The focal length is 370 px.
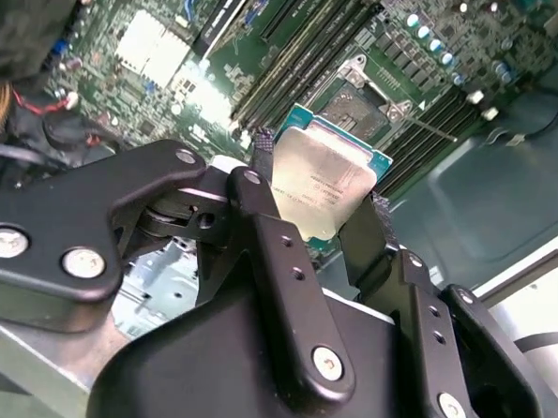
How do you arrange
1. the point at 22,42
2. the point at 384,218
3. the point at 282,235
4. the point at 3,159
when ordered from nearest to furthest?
the point at 282,235 → the point at 384,218 → the point at 22,42 → the point at 3,159

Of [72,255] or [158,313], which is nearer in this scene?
[72,255]

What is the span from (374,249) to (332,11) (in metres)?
0.215

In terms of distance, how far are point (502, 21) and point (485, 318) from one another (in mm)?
264

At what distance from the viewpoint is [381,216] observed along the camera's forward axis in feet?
0.457

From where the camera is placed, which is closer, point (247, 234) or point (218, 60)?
point (247, 234)

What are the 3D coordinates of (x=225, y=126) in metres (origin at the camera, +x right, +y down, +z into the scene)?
(-0.047, -0.073, 0.327)

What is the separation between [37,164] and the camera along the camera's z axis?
28.8 cm

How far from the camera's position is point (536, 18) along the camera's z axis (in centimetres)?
26.9

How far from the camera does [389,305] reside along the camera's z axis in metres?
0.104

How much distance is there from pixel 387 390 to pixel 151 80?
0.302m

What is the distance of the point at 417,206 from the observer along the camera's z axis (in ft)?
1.080

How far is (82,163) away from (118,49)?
11.2cm

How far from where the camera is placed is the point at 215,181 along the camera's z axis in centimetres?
11.0

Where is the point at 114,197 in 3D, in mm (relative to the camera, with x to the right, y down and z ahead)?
(-34, -2, 78)

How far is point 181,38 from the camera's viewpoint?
0.946 ft

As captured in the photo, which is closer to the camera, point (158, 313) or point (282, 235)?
point (282, 235)

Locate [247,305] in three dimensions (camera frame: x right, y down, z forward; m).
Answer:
(-0.006, 0.019, 0.074)

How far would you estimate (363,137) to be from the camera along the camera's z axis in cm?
32.4

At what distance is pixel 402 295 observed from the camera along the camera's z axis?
0.329ft

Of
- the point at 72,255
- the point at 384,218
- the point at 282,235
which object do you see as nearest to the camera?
the point at 72,255

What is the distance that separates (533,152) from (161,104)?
0.292 m

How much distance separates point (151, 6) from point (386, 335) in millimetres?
291
